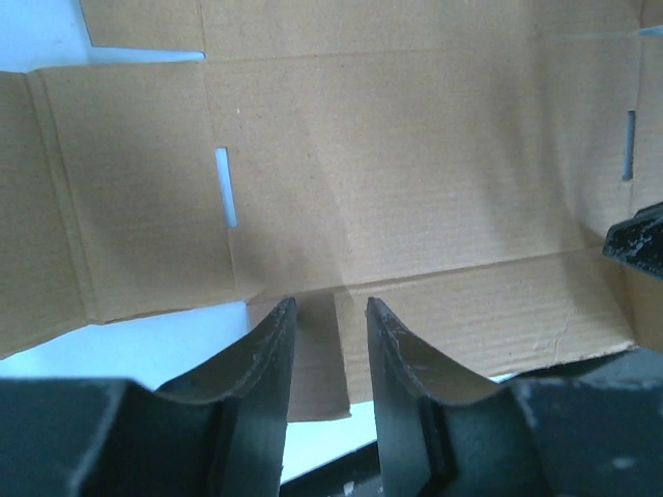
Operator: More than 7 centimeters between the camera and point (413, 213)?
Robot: Yes
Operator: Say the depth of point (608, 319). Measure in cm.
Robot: 18.1 centimeters
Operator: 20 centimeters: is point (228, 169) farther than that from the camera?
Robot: No
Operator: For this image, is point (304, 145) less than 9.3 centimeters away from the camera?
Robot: No
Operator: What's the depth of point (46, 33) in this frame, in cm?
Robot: 12.4 centimeters
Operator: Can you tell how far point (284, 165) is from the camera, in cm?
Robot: 14.5 centimeters
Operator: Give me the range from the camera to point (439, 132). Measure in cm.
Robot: 15.2 centimeters
